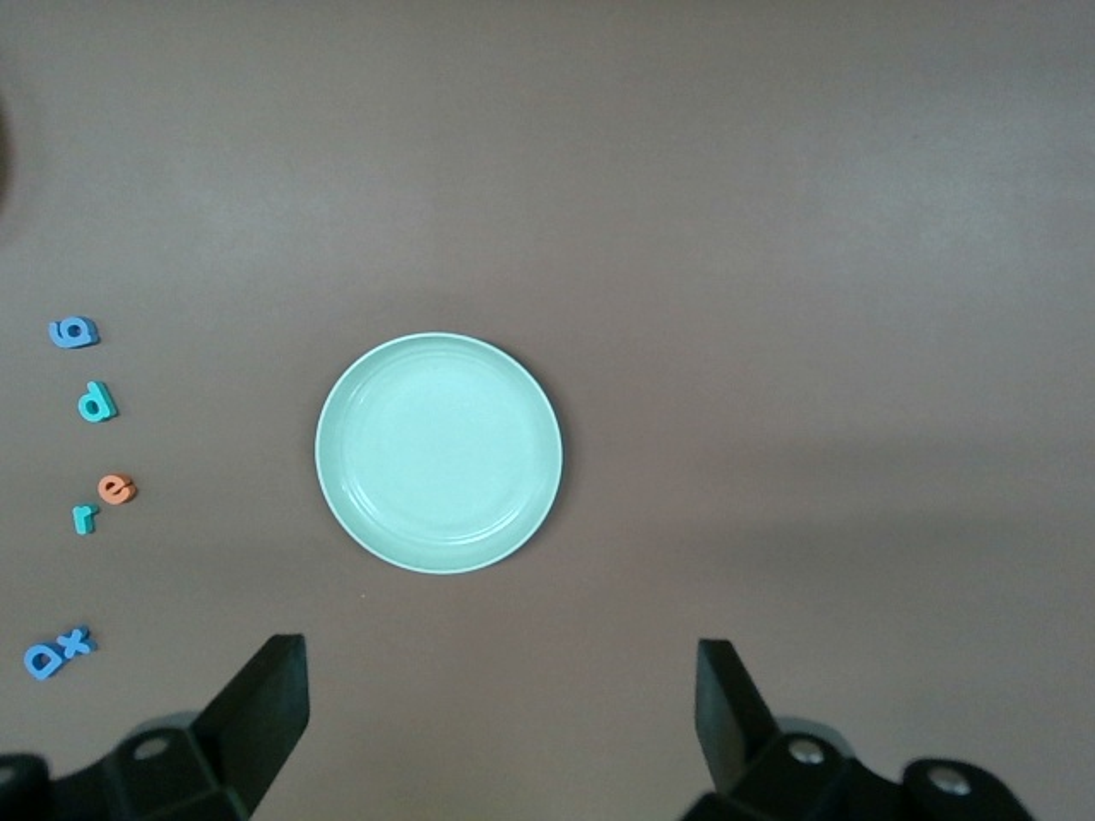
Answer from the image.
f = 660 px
Give me the depth of the blue plate.

0.551 m

Measure the width of the blue plate from the image.

0.199 m

